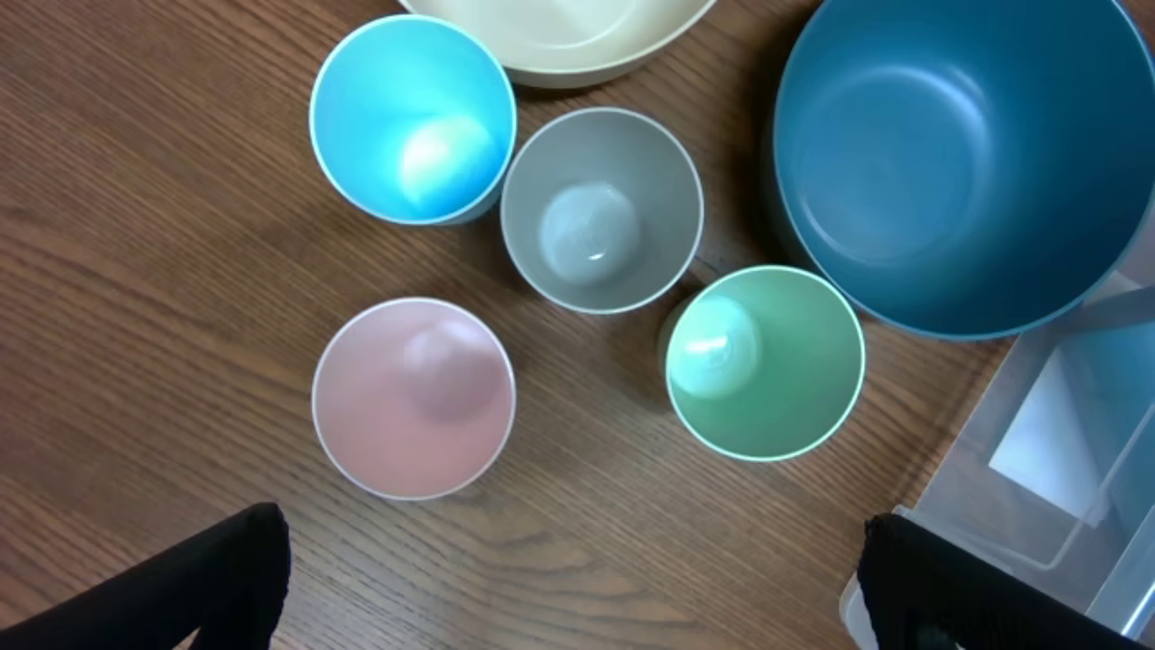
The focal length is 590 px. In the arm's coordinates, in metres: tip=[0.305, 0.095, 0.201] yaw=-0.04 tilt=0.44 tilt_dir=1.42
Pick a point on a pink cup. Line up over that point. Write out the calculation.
Pink cup: at (415, 394)
Going straight down, the gripper lands at: (557, 382)
Offset right in the image ≈ -0.072 m
Offset up in the image ≈ -0.006 m
Image right, in the arm's axes = (cos(yaw), sin(yaw)) = (cos(-0.04), sin(-0.04)) = (0.999, -0.040)
Image up, in the arm's axes = (-sin(yaw), cos(yaw)) = (0.040, 0.999)
Move = offset right · image right + offset up · image up = -0.072 · (0.999, -0.040) + (-0.006) · (0.040, 0.999) = (-0.072, -0.003) m
Goal = tip + move = (0.305, 0.095) + (-0.072, -0.003) = (0.233, 0.092) m
Distance to move = √((-0.072)² + (-0.003)²) = 0.072 m
Lined up before the move (within 0.02 m)? 0.072 ≥ 0.02, so no
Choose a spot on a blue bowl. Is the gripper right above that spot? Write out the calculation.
Blue bowl: at (964, 114)
Going straight down, the gripper lands at: (557, 382)
Offset right in the image ≈ 0.211 m
Offset up in the image ≈ 0.144 m
Image right, in the arm's axes = (cos(yaw), sin(yaw)) = (cos(-0.04), sin(-0.04)) = (0.999, -0.040)
Image up, in the arm's axes = (-sin(yaw), cos(yaw)) = (0.040, 0.999)
Move = offset right · image right + offset up · image up = 0.211 · (0.999, -0.040) + 0.144 · (0.040, 0.999) = (0.217, 0.135) m
Goal = tip + move = (0.305, 0.095) + (0.217, 0.135) = (0.522, 0.230) m
Distance to move = √(0.217² + 0.135²) = 0.256 m
Lined up (within 0.02 m)? 0.256 ≥ 0.02, so no
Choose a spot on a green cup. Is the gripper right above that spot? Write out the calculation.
Green cup: at (760, 345)
Going straight down, the gripper lands at: (557, 382)
Offset right in the image ≈ 0.105 m
Offset up in the image ≈ 0.021 m
Image right, in the arm's axes = (cos(yaw), sin(yaw)) = (cos(-0.04), sin(-0.04)) = (0.999, -0.040)
Image up, in the arm's axes = (-sin(yaw), cos(yaw)) = (0.040, 0.999)
Move = offset right · image right + offset up · image up = 0.105 · (0.999, -0.040) + 0.021 · (0.040, 0.999) = (0.106, 0.017) m
Goal = tip + move = (0.305, 0.095) + (0.106, 0.017) = (0.411, 0.112) m
Distance to move = √(0.106² + 0.017²) = 0.107 m
Lined up (within 0.02 m)? 0.107 ≥ 0.02, so no
